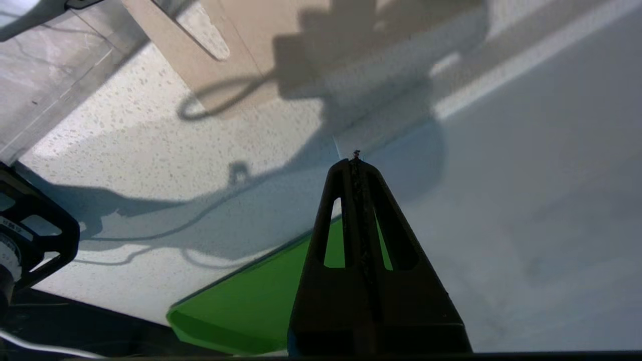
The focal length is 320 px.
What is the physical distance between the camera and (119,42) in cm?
25.8

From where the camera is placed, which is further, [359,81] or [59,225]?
[59,225]

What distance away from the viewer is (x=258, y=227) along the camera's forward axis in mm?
446

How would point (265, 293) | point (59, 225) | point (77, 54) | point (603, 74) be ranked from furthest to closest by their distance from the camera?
point (265, 293) → point (59, 225) → point (77, 54) → point (603, 74)

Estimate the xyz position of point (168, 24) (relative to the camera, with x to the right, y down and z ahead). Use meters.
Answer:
(-0.117, -0.122, 0.250)

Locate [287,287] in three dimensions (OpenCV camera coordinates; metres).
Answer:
(-0.054, 0.173, 0.537)

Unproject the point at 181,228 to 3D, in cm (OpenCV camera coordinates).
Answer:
(-17.9, 5.9, 42.0)

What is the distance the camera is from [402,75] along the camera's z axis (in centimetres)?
30.8

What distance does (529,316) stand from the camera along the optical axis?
179mm

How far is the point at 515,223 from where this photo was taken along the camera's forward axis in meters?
0.209

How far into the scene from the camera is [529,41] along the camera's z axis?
25.8 cm

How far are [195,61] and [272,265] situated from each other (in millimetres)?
320

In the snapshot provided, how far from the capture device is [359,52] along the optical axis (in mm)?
290

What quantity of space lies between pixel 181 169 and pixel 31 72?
5.63 inches

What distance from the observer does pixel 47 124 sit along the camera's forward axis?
29.7 cm

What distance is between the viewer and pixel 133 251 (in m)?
0.434

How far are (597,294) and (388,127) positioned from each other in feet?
0.649

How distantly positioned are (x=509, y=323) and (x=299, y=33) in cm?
25.5

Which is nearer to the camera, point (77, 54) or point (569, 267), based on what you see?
point (569, 267)

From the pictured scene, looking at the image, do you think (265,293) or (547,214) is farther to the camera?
(265,293)

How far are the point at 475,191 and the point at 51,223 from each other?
410mm

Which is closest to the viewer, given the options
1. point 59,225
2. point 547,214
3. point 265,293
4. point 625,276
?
point 625,276

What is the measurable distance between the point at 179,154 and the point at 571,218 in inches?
13.12
